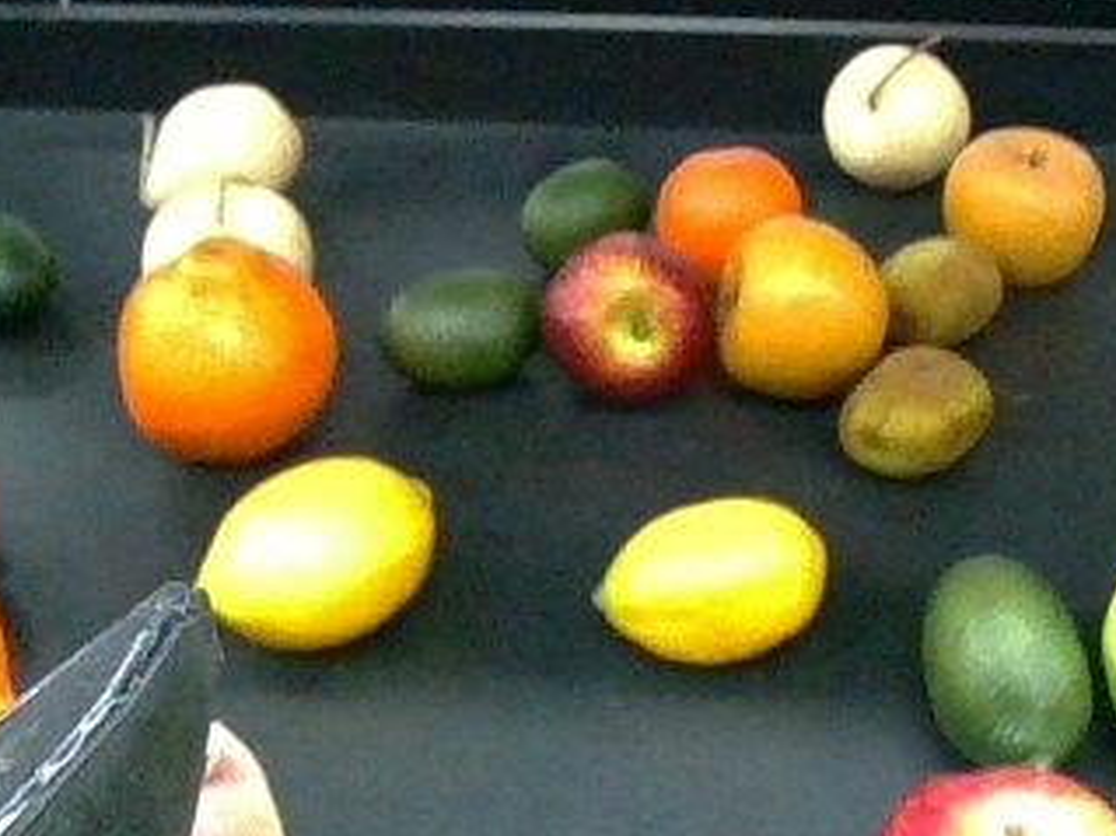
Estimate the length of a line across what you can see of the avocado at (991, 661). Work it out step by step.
Real span ≈ 5.8 cm
Edges: (921, 661), (1089, 661)
Span in the image = 1089 - 921 = 168 px
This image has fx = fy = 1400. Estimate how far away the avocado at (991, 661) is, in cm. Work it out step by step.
Distance from the camera = focal length · real span / span in the image = 1400 · 5.8 / 168 = 48.3 cm
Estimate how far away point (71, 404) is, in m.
0.696
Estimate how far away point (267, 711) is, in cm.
51.4
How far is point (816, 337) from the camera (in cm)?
66.2
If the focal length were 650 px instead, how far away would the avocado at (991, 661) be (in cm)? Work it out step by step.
Distance from the camera = focal length · real span / span in the image = 650 · 5.8 / 168 = 22.4 cm
